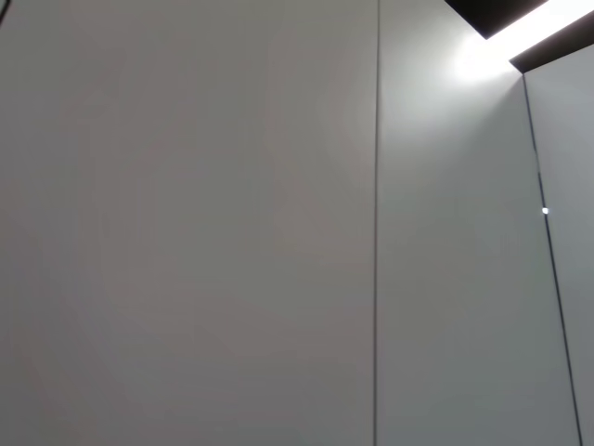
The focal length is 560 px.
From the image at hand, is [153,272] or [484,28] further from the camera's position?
[484,28]

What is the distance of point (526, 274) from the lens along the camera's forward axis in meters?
0.871

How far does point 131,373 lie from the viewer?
15.04 inches

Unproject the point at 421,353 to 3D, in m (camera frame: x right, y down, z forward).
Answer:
(0.142, 0.139, 0.616)

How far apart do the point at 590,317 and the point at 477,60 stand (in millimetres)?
460

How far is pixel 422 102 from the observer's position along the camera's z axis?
2.602 feet

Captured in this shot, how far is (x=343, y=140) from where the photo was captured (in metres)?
0.632

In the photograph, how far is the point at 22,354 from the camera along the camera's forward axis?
0.342 metres

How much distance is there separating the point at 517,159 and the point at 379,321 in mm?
547

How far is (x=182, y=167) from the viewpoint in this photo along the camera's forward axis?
462 millimetres

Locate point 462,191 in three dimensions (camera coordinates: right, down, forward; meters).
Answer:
(0.242, -0.047, 0.800)

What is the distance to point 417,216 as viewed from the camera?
2.275 ft

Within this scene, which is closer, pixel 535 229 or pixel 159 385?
pixel 159 385

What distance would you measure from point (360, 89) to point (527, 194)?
1.438 ft

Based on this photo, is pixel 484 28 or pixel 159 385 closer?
pixel 159 385

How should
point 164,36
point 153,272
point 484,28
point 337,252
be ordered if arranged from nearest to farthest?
point 153,272, point 164,36, point 337,252, point 484,28

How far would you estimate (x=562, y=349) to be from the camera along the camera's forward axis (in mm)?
883

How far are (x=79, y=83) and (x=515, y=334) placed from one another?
2.120ft

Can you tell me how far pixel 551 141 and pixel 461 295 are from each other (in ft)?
1.598

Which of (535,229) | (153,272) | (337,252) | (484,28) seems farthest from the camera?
(484,28)

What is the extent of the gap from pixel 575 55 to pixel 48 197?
1008mm

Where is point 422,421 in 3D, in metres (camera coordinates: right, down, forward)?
(0.135, 0.201, 0.583)

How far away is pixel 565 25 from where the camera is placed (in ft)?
8.712
